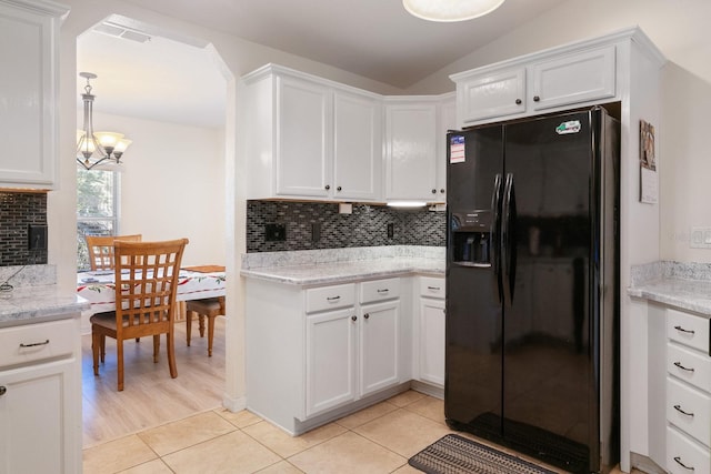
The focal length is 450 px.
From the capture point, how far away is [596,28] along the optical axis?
2.80 m

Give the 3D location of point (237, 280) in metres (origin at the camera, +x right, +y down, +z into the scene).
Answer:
(-0.76, 0.28, 2.91)

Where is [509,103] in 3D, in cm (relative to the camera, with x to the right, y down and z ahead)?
(89, -77, 260)

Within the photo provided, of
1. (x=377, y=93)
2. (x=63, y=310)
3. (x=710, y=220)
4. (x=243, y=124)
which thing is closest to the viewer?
(x=63, y=310)

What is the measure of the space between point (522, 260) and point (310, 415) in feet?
4.74

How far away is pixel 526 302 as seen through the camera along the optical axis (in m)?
2.31

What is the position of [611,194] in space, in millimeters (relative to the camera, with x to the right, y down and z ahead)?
(1252, -206, 2205)

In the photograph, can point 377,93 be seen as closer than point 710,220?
No

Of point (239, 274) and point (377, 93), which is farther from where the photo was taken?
point (377, 93)

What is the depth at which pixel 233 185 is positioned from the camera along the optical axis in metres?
2.90

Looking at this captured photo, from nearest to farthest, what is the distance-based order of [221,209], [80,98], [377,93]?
[377,93], [80,98], [221,209]

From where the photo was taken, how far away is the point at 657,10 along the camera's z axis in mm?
2557

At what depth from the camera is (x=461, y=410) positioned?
2609mm

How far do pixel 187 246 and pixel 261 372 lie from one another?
353cm

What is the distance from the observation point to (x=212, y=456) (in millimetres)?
2352

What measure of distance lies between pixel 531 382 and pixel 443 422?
70 centimetres

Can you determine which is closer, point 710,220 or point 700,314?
point 700,314

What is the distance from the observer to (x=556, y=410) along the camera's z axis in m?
2.23

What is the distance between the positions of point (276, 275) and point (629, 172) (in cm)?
195

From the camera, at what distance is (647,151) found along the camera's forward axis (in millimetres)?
2375

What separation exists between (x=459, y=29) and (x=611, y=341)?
7.33ft

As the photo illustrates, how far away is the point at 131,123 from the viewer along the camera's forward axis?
17.6ft

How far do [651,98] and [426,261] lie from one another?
1.82 metres
